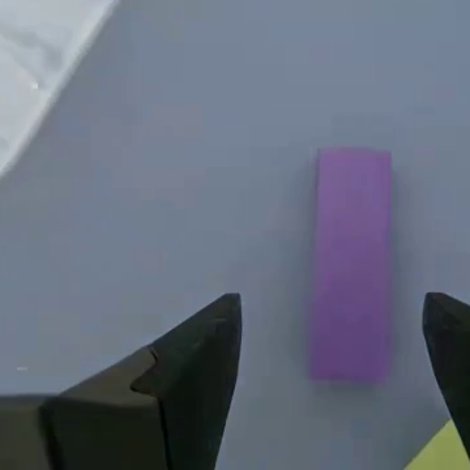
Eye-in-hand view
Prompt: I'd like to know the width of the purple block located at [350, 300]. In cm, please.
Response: 2.3

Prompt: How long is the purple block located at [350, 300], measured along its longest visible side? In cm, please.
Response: 7.4

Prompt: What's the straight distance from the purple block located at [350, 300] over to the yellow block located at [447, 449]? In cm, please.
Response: 6.0

